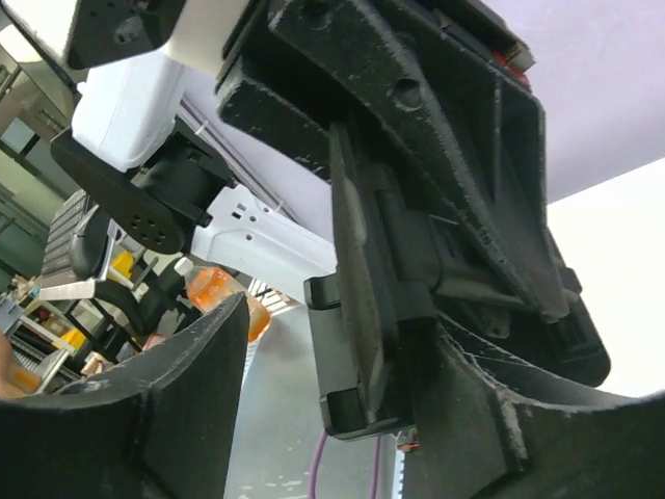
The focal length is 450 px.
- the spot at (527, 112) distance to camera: 16 centimeters
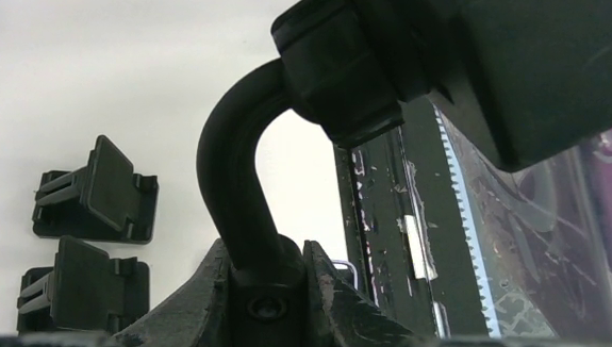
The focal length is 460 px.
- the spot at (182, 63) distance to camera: 54 centimeters
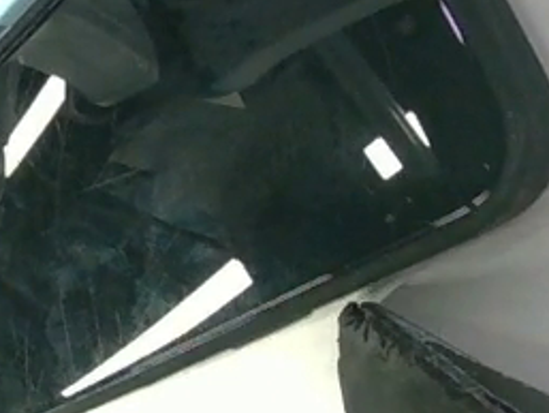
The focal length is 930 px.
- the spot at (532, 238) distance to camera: 14 centimeters
